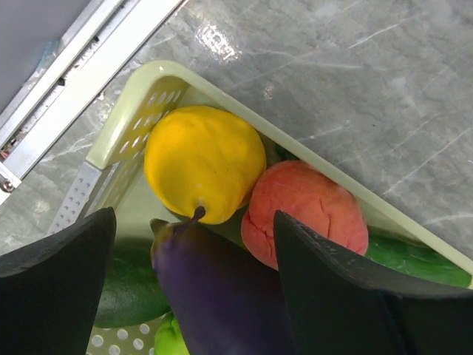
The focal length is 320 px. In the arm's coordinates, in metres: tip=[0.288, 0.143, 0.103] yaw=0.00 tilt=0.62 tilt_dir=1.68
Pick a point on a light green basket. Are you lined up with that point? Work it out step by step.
Light green basket: at (154, 77)
Going straight down, the gripper lands at: (193, 216)
Offset right in the picture ~ -0.018 m
Offset up in the picture ~ 0.062 m
Picture right, in the arm's axes = (cos(yaw), sin(yaw)) = (cos(0.00), sin(0.00)) = (1.000, 0.000)
Picture up, in the arm's axes = (-sin(yaw), cos(yaw)) = (0.000, 1.000)
Move = offset right * picture right + offset up * picture up = -0.018 * (1.000, 0.000) + 0.062 * (0.000, 1.000) = (-0.018, 0.062) m
New position = tip + move = (0.288, 0.143) + (-0.018, 0.062) = (0.270, 0.205) m
Distance to move = sqrt((-0.018)**2 + 0.062**2) = 0.065 m
Lined up (within 0.02 m)? 0.065 >= 0.02, so no
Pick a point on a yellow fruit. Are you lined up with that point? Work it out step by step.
Yellow fruit: at (204, 151)
Going straight down, the gripper lands at: (193, 216)
Offset right in the picture ~ 0.003 m
Offset up in the picture ~ 0.027 m
Picture right, in the arm's axes = (cos(yaw), sin(yaw)) = (cos(0.00), sin(0.00)) = (1.000, 0.000)
Picture up, in the arm's axes = (-sin(yaw), cos(yaw)) = (0.000, 1.000)
Move = offset right * picture right + offset up * picture up = 0.003 * (1.000, 0.000) + 0.027 * (0.000, 1.000) = (0.003, 0.027) m
New position = tip + move = (0.288, 0.143) + (0.003, 0.027) = (0.291, 0.170) m
Distance to move = sqrt(0.003**2 + 0.027**2) = 0.027 m
Lined up (within 0.02 m)? 0.027 >= 0.02, so no
